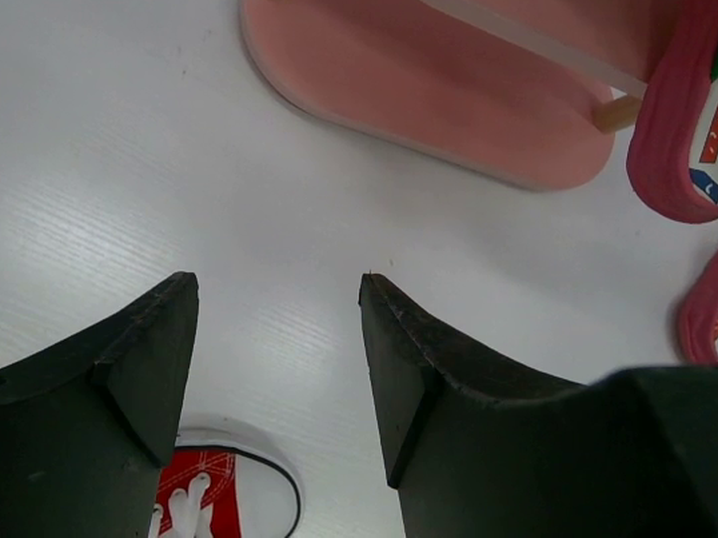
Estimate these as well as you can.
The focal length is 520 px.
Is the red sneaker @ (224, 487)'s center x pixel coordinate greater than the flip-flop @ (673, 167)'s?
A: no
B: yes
A
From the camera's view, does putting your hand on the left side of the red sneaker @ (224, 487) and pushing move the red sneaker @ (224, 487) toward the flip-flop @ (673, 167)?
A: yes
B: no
A
